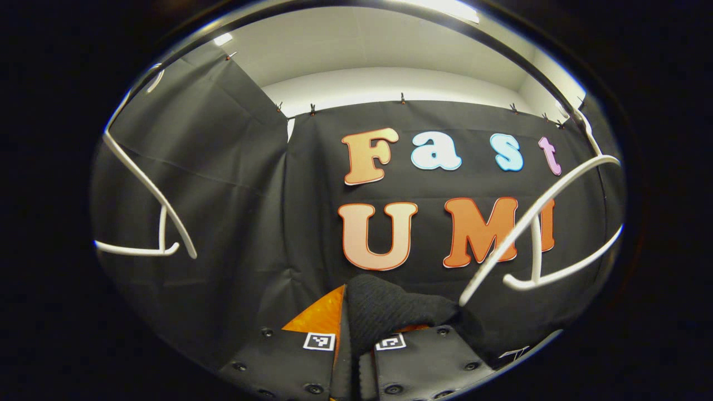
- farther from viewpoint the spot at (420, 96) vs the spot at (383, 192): the spot at (420, 96)
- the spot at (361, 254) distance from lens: 710 millimeters
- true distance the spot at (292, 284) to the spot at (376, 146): 847 millimeters
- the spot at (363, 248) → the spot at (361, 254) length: 33 millimeters
